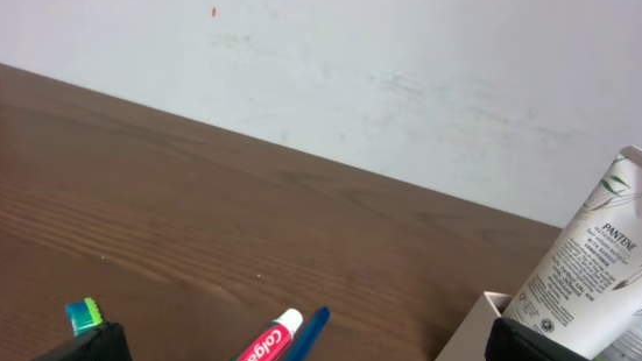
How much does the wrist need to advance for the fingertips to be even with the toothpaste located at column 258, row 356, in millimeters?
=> 118 millimeters
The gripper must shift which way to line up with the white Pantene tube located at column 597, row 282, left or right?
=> Right
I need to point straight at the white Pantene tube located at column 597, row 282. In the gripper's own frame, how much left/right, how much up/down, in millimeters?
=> Right by 162 millimeters / down by 54 millimeters
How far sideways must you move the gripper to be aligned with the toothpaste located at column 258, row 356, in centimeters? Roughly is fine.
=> Left by 3 centimeters
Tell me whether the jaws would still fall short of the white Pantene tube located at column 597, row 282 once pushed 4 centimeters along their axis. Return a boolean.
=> True
